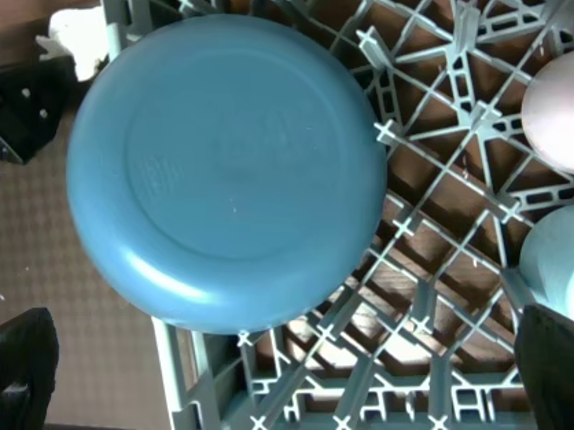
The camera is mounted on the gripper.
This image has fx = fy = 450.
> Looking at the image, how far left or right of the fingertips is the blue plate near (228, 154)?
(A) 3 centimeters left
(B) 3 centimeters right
A
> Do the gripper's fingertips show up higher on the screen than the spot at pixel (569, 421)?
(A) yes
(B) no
A
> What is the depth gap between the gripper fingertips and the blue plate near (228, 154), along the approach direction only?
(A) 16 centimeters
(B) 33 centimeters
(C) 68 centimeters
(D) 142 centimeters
A
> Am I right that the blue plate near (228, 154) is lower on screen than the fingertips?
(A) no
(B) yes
A
